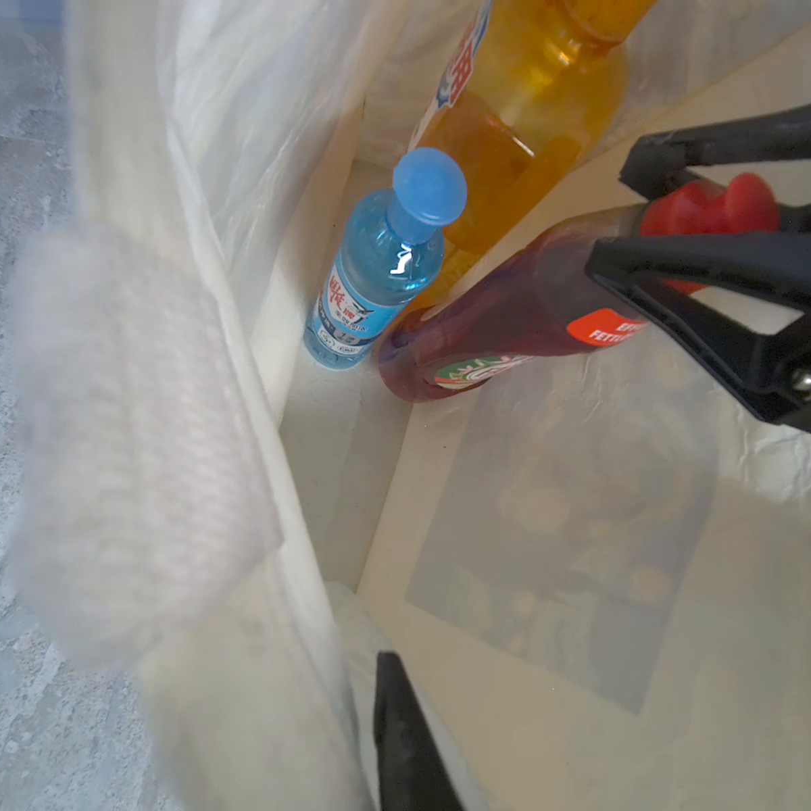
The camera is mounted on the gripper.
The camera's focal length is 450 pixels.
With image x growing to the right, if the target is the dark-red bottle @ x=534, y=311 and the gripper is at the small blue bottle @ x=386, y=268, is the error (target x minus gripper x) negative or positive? Positive
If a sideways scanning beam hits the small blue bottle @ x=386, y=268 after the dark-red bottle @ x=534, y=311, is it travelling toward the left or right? Left
